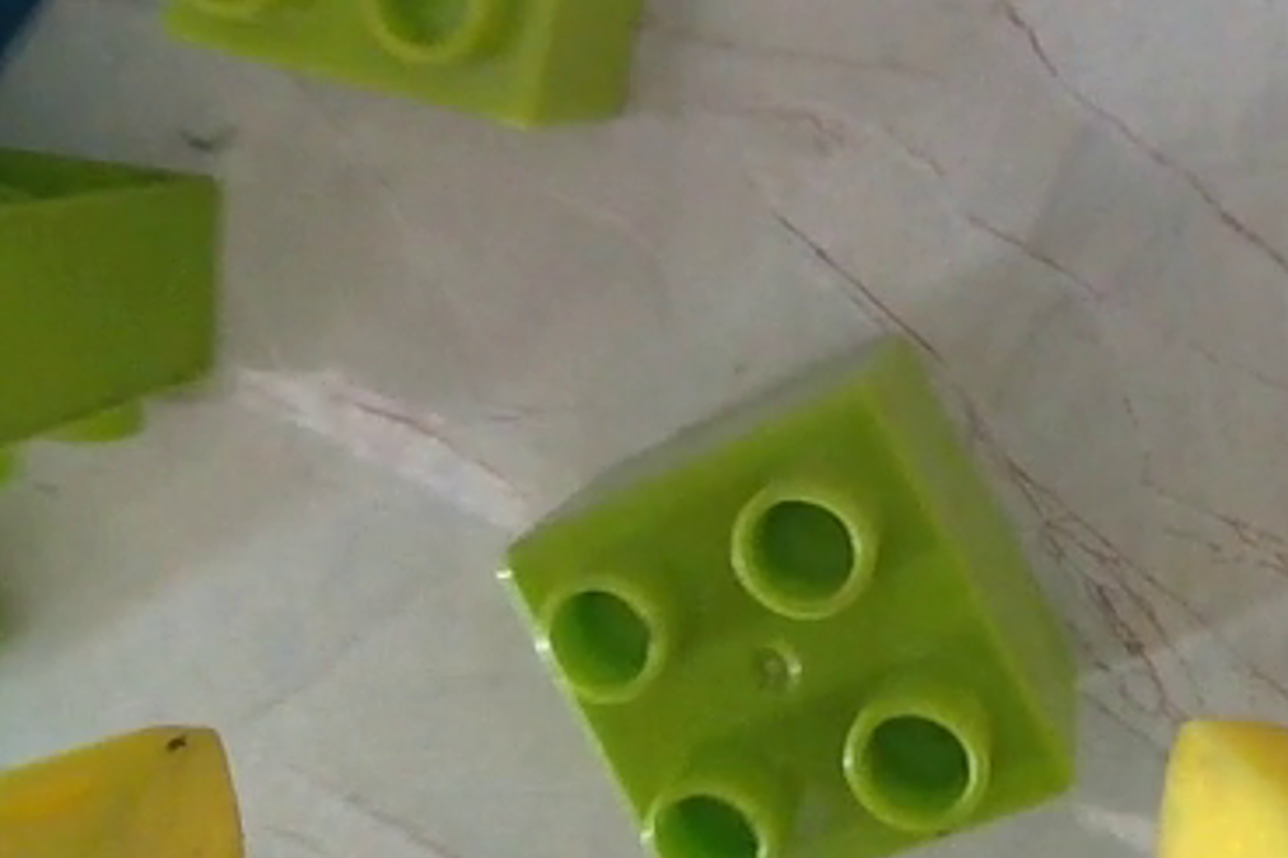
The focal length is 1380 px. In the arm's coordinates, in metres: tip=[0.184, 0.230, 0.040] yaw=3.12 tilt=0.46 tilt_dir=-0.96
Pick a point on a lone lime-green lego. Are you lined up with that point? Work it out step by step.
Lone lime-green lego: at (796, 625)
Going straight down, the gripper lands at: (707, 776)
Error right in the image: about 0.006 m
Error up in the image: about 0.010 m
Image right, in the arm's axes = (cos(yaw), sin(yaw)) = (cos(3.12), sin(3.12)) = (-1.000, 0.022)
Image up, in the arm's axes = (-sin(yaw), cos(yaw)) = (-0.022, -1.000)
Move = error right * image right + error up * image up = 0.006 * (-1.000, 0.022) + 0.010 * (-0.022, -1.000) = (-0.006, -0.010) m
New position = tip + move = (0.184, 0.230) + (-0.006, -0.010) = (0.178, 0.220) m
Length of the move = sqrt((-0.006)^2 + (-0.010)^2) = 0.012 m
Lined up (within 0.02 m)? 0.012 < 0.02, so yes
